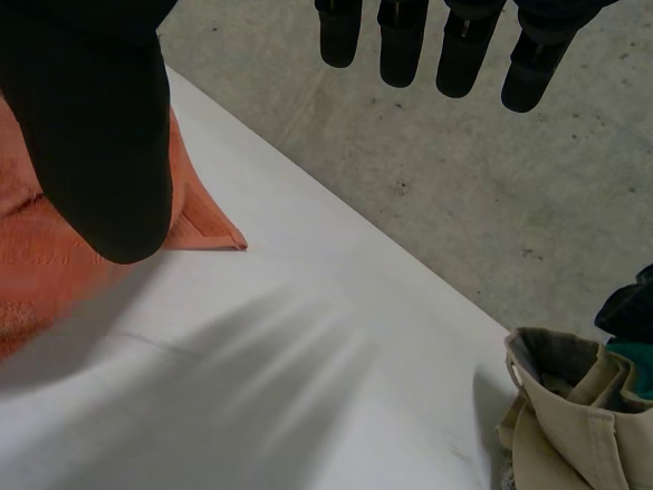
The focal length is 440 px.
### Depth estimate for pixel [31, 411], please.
It's about 0.158 m away.

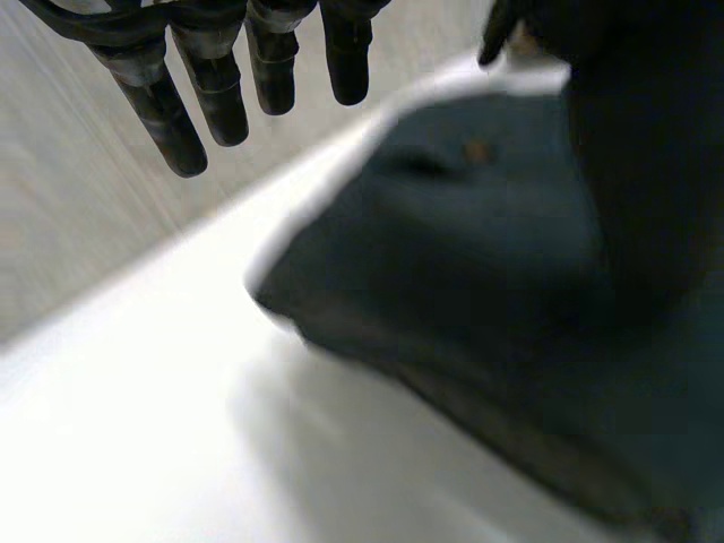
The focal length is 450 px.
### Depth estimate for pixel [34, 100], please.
It's about 0.505 m away.

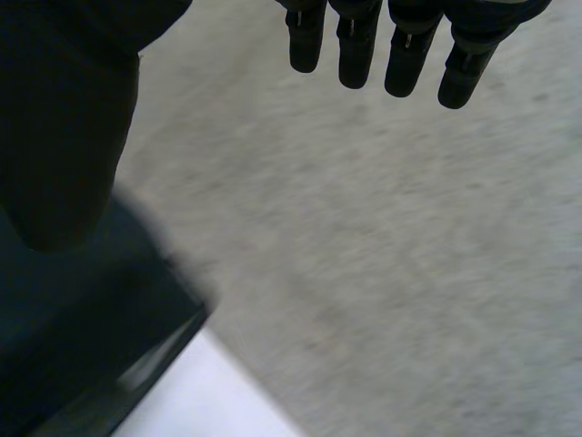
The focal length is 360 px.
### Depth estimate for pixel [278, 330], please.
It's about 0.548 m away.

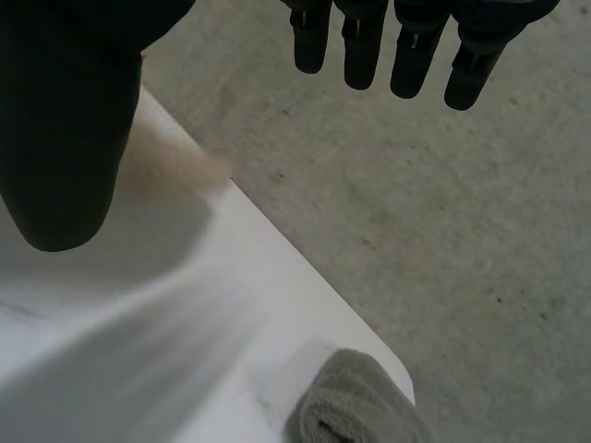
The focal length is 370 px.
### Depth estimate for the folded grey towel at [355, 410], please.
It's about 0.302 m away.

